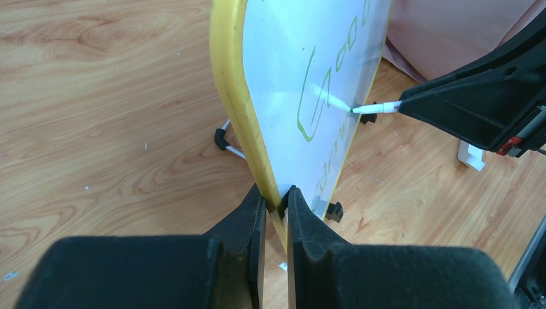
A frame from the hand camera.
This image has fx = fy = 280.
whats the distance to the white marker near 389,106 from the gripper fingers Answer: 16.3cm
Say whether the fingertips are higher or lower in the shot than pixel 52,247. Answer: Higher
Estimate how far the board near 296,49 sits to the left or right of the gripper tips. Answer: Right 0.7cm
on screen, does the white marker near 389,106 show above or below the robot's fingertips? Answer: Above
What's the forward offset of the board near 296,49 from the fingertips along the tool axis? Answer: 1.2cm
